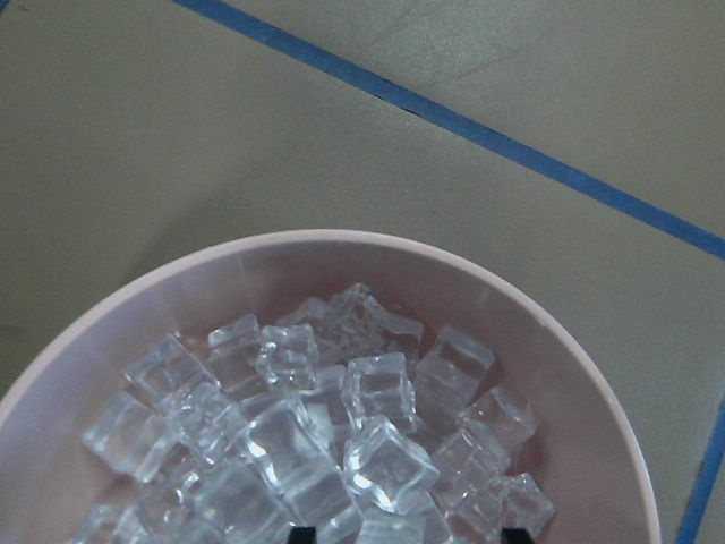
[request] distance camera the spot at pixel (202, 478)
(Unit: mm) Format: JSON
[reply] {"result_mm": 185}
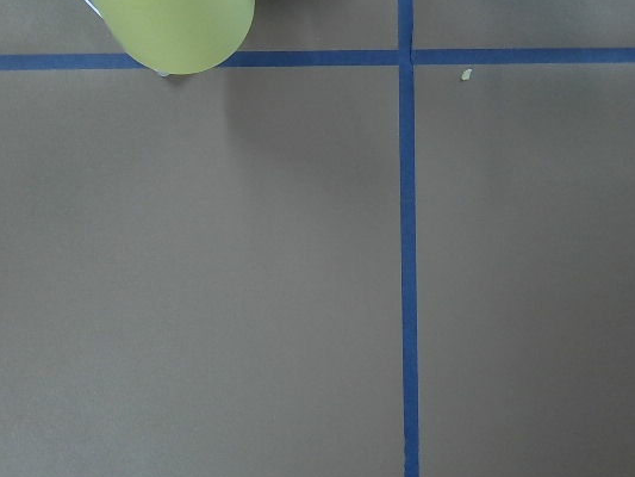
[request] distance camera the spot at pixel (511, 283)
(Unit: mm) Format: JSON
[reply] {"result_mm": 366}
